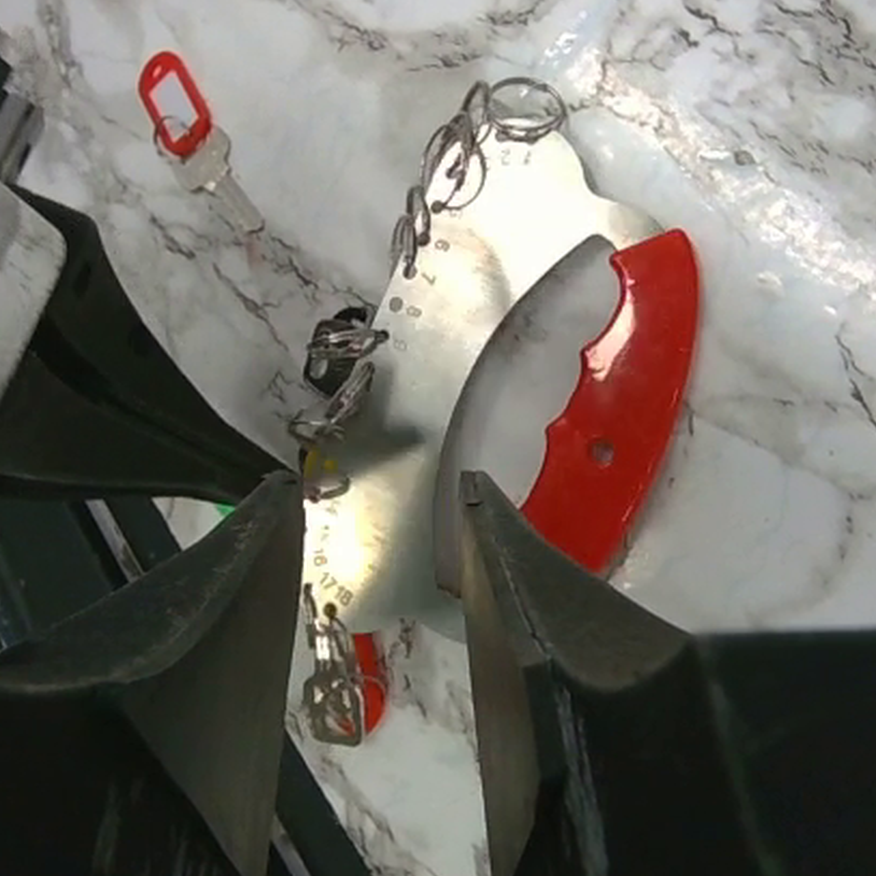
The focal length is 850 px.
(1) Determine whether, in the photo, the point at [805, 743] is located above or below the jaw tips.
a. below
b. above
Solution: a
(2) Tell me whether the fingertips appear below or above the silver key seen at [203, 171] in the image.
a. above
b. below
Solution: b
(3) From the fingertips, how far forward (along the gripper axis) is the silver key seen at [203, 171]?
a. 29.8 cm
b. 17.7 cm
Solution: b
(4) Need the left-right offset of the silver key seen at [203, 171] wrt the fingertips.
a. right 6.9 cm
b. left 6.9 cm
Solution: b
